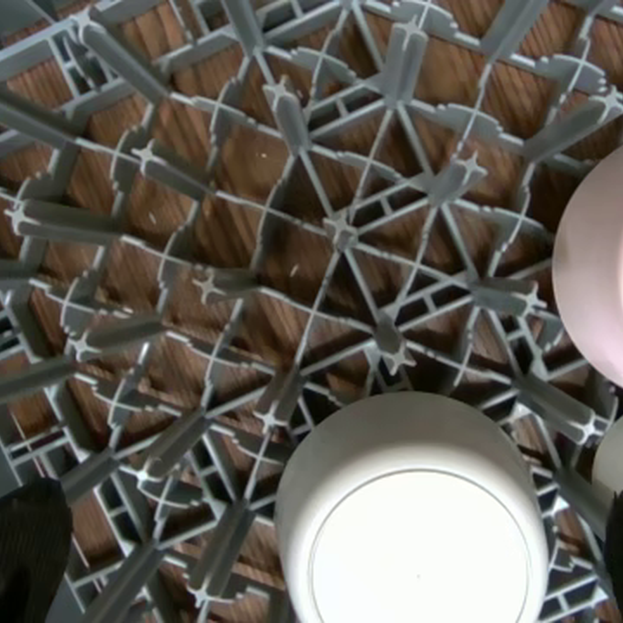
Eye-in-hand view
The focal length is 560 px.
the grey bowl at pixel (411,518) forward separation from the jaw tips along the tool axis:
7.9 centimetres
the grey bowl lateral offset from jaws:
2.6 centimetres right
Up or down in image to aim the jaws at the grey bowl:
down
